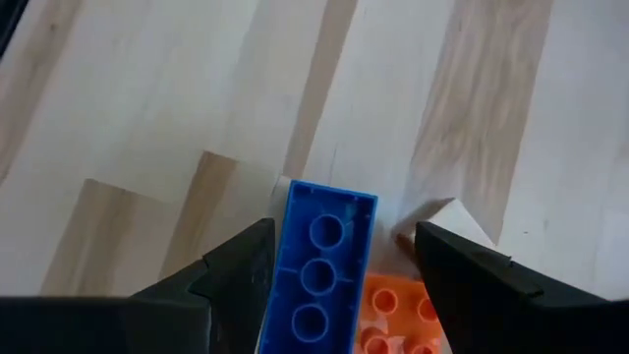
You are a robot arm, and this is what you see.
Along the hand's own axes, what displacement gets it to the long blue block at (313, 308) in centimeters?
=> Left by 1.2 cm, then down by 2.2 cm, then back by 1.1 cm
